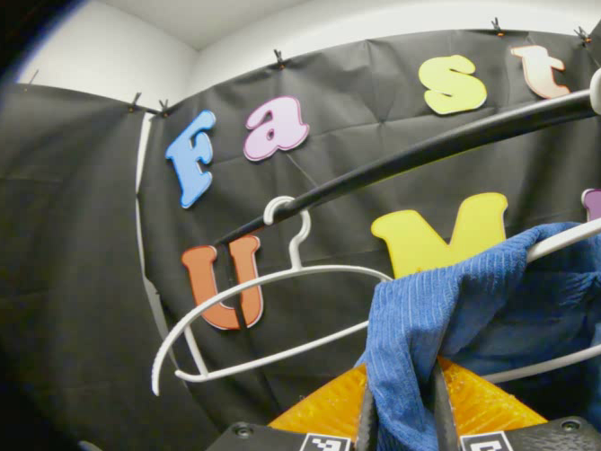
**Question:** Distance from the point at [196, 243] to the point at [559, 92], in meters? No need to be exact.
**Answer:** 1.13

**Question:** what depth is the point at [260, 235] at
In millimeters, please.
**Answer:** 731

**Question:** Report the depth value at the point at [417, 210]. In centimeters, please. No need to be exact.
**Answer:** 58

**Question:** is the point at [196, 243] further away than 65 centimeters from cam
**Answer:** yes

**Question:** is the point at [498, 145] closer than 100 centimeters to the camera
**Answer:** yes

